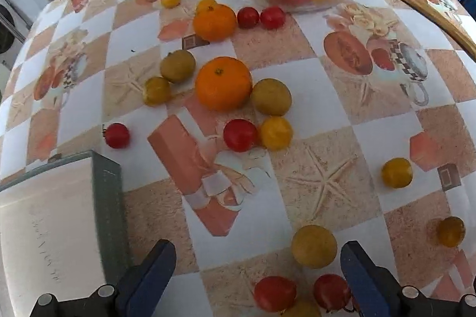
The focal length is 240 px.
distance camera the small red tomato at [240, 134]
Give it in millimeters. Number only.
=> 144
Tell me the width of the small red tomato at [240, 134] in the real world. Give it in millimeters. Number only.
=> 21
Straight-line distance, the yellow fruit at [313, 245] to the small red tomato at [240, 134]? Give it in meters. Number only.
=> 0.078
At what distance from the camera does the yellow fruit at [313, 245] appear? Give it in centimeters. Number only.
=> 12.7
